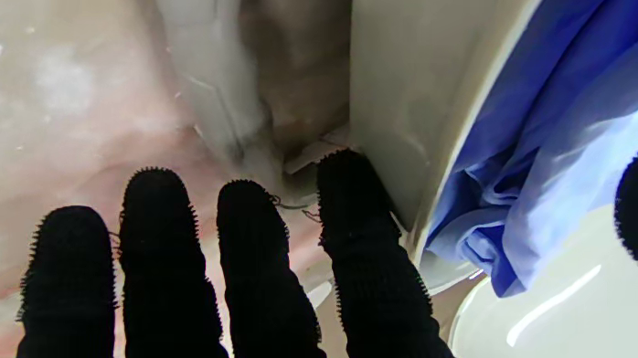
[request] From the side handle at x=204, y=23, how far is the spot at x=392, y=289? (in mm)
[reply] About 73 mm.
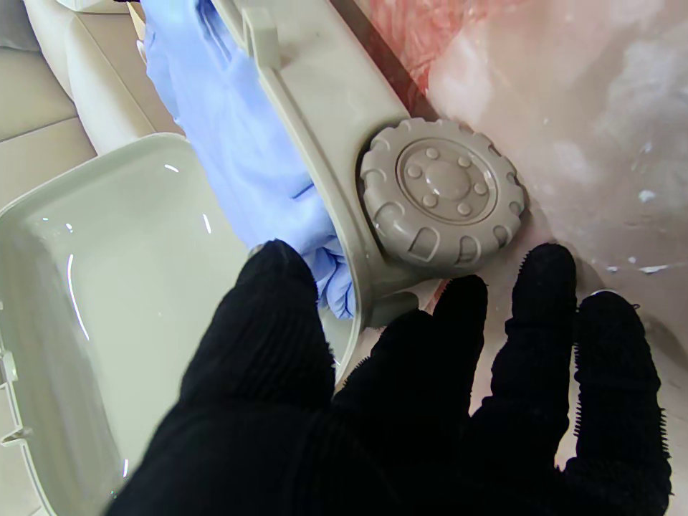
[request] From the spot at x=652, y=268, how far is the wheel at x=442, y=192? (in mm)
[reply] About 64 mm.
